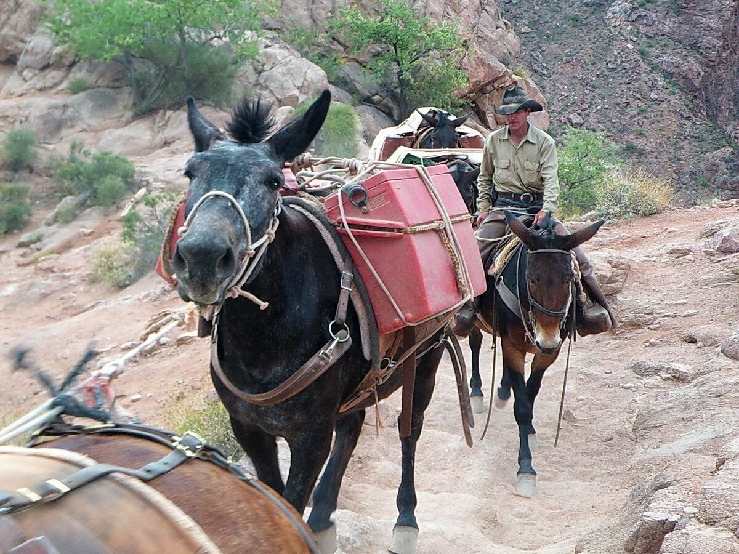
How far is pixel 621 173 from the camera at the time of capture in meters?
19.2

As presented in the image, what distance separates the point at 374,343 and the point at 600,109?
42008mm

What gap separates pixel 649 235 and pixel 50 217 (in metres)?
14.2

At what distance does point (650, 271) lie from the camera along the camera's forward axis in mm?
10711

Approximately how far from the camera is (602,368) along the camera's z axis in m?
8.30

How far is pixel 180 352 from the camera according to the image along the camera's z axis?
982 centimetres

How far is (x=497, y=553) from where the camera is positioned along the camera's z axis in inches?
174

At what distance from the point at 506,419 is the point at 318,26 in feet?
76.0

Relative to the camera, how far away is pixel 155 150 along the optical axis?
19938 millimetres

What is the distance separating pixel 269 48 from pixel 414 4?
771cm

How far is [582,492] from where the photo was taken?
5.51m

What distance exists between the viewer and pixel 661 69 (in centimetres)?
4450

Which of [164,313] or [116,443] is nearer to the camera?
[116,443]

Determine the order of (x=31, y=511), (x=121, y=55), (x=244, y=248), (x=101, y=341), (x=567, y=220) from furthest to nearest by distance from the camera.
(x=121, y=55), (x=567, y=220), (x=101, y=341), (x=244, y=248), (x=31, y=511)

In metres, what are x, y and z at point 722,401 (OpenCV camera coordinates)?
(2.72, 0.96, 5.44)

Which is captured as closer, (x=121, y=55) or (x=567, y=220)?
(x=567, y=220)

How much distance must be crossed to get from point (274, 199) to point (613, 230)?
41.0 ft

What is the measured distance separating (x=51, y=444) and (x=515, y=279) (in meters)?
4.88

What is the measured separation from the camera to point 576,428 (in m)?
6.82

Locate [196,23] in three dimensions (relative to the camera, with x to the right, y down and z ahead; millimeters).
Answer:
(-5476, -8052, 22391)

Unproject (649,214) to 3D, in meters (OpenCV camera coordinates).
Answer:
(6.06, -1.35, 15.28)

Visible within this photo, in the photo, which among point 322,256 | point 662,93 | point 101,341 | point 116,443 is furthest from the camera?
point 662,93
